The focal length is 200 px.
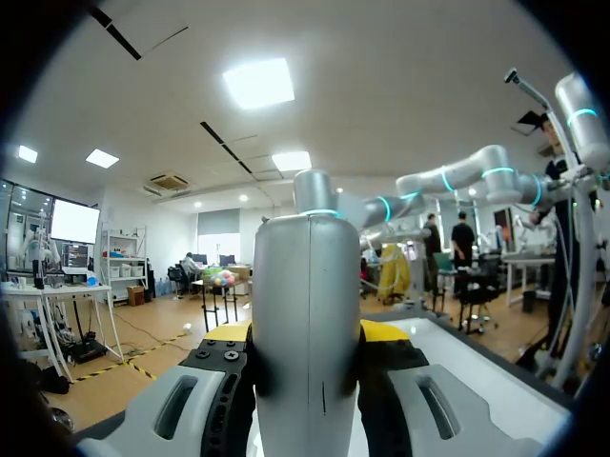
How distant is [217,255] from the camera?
505.6cm

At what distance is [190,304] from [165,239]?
1951 millimetres

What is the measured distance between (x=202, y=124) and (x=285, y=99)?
1.10m

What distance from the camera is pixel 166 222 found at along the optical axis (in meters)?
4.37

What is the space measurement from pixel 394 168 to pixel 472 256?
237.2cm

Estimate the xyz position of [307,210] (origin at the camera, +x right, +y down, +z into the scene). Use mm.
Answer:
(-6, -58, 469)

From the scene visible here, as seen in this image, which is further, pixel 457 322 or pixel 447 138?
pixel 447 138

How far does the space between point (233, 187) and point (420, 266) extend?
3838 millimetres

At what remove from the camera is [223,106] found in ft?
5.72

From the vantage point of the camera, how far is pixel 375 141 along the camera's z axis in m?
2.71

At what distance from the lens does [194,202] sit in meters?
4.49

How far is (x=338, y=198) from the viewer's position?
0.52 m

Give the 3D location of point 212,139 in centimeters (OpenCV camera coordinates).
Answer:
(-135.1, -133.3, 233.2)

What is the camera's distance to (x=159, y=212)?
163.96 inches

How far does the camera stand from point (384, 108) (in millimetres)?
1939

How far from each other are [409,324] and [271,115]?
2416 mm

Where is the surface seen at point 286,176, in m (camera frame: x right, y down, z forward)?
(-0.472, -1.196, 3.950)

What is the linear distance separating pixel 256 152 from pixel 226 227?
2894 mm

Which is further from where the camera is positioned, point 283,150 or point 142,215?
point 142,215

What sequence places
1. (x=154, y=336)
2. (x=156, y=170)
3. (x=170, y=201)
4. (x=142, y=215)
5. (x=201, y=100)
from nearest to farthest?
(x=201, y=100), (x=154, y=336), (x=156, y=170), (x=142, y=215), (x=170, y=201)

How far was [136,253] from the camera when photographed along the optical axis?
3.43 m

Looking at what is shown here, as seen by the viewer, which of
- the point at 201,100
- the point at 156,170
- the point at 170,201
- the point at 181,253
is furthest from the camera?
the point at 181,253

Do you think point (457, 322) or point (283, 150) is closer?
point (457, 322)
